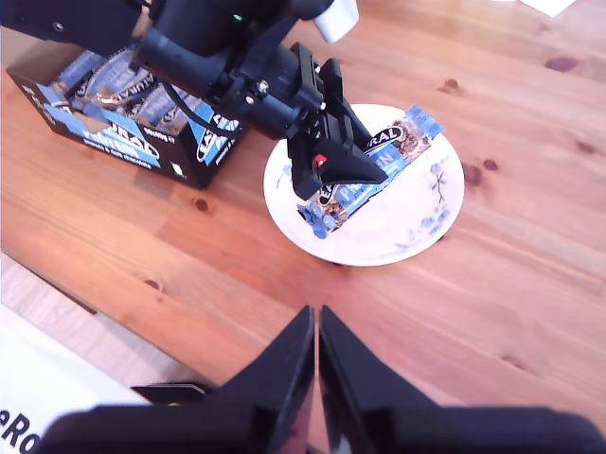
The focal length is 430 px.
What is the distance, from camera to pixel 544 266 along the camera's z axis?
0.399 m

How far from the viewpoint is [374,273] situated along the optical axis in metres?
0.405

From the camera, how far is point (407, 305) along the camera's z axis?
1.272 feet

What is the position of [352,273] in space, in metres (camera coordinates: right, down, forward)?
(0.041, 0.042, 0.407)

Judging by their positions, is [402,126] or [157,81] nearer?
[402,126]

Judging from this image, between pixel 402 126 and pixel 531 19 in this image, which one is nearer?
pixel 402 126

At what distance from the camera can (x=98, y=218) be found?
45.8 cm

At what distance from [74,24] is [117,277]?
260 mm

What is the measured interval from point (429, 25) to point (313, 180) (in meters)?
0.438

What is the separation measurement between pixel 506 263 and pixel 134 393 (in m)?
0.347

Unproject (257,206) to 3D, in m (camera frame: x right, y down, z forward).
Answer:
(-0.056, -0.024, 0.453)

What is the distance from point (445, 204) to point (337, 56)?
0.276 metres

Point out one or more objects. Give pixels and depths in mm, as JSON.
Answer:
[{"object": "plate", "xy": [432, 222], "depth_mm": 409}]

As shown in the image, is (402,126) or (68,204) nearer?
(402,126)

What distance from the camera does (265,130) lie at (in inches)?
11.76

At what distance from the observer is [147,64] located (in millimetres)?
257

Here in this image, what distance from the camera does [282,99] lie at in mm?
282

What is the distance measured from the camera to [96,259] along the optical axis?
0.432 metres
